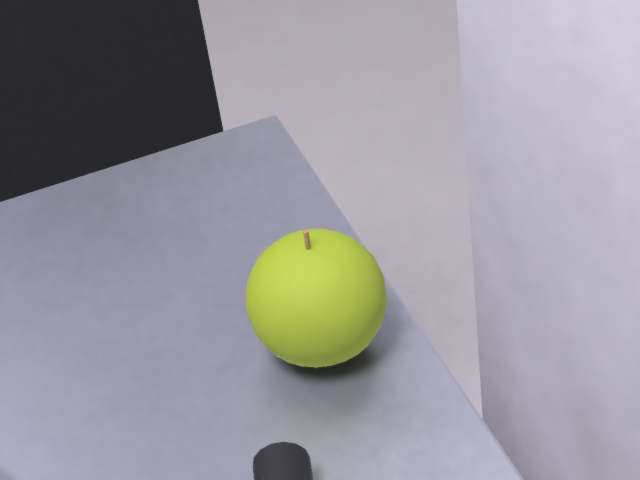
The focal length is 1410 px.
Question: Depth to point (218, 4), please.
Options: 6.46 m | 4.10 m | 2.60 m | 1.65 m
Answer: 2.60 m

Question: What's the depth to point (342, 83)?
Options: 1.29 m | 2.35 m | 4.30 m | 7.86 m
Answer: 2.35 m

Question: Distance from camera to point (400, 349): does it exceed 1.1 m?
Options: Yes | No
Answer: No

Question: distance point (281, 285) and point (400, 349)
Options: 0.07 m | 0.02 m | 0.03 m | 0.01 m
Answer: 0.07 m

